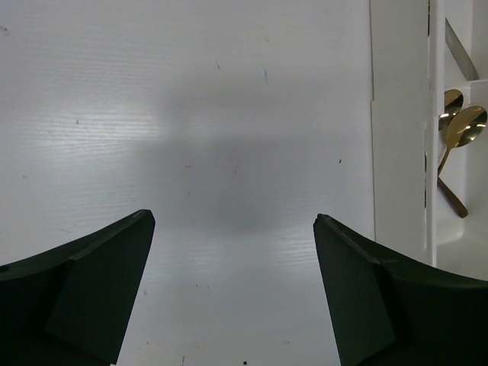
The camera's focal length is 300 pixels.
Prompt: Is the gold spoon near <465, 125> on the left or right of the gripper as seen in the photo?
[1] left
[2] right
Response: [2] right

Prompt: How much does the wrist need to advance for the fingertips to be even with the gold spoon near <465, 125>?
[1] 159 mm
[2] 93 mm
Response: [1] 159 mm

